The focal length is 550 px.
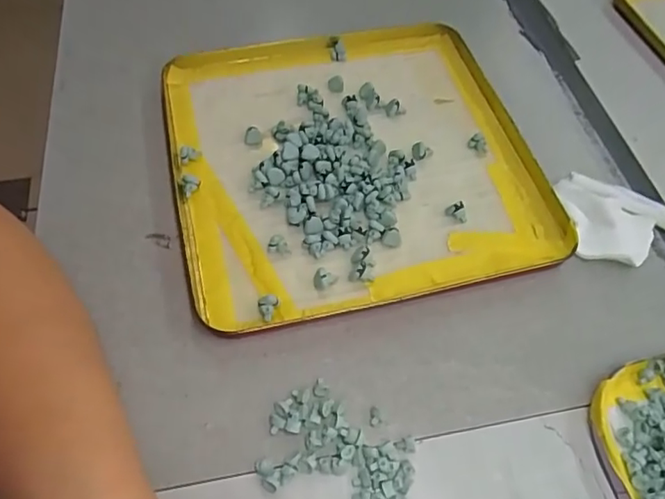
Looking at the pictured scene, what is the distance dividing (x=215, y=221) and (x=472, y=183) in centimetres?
17.8

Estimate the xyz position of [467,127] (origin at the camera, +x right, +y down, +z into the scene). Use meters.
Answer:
(0.100, -0.091, 0.408)

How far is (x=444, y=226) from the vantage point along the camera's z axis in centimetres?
36.1

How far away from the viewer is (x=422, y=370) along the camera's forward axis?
30.8 centimetres

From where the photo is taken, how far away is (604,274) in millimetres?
347

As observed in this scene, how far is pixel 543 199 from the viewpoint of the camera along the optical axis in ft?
1.219

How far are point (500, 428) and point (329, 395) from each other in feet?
0.306

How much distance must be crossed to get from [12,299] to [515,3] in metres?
0.480

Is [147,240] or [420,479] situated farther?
[147,240]

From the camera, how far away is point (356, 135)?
39.6 centimetres

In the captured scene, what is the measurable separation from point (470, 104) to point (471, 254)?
14.3 centimetres

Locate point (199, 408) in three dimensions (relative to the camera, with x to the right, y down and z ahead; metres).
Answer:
(-0.069, 0.083, 0.289)

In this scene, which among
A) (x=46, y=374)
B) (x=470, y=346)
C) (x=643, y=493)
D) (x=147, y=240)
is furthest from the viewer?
(x=147, y=240)

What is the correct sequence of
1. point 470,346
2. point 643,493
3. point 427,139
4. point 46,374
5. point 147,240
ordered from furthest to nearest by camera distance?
1. point 427,139
2. point 147,240
3. point 470,346
4. point 643,493
5. point 46,374

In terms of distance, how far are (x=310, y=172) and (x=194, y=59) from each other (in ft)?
0.480

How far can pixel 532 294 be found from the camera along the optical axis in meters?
0.337

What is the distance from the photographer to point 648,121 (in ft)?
1.362

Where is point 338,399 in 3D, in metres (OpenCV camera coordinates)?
(0.003, 0.079, 0.292)

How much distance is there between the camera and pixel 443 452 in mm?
284

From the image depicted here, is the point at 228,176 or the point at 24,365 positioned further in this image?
the point at 228,176

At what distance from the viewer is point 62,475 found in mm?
193

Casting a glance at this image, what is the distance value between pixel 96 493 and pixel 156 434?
0.092 metres

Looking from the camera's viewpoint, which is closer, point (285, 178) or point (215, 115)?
point (285, 178)
